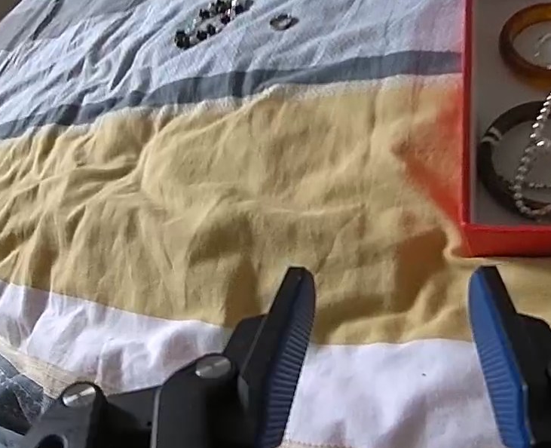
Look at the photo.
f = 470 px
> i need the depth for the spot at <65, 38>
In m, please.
0.586 meters.
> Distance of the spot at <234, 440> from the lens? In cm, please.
7.3 centimeters.
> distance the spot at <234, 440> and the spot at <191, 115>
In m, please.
0.312 meters.
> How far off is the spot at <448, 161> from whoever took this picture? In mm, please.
237 millimeters.
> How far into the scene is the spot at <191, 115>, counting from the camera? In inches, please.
14.0 inches.
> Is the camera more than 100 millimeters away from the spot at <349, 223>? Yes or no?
Yes.
